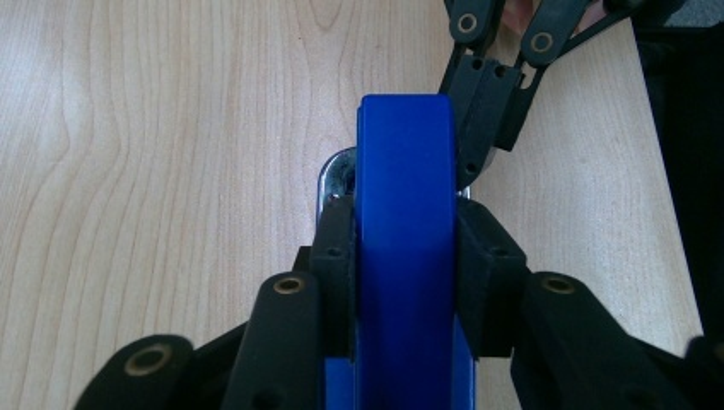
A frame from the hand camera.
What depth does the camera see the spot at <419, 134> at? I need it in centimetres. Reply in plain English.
The spot at <419, 134> is at a depth of 8.0 cm.
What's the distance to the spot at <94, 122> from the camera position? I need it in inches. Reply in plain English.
The spot at <94, 122> sits 6.6 in from the camera.
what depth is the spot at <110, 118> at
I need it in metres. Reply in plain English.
From the lens, the spot at <110, 118> is about 0.167 m away.
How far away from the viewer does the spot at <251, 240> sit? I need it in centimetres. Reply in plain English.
The depth of the spot at <251, 240> is 14.8 cm.
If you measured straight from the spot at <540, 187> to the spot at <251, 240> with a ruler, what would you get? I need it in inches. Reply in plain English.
In the real scene, the spot at <540, 187> and the spot at <251, 240> are separated by 4.6 in, point to point.
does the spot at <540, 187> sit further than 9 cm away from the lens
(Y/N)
Y.
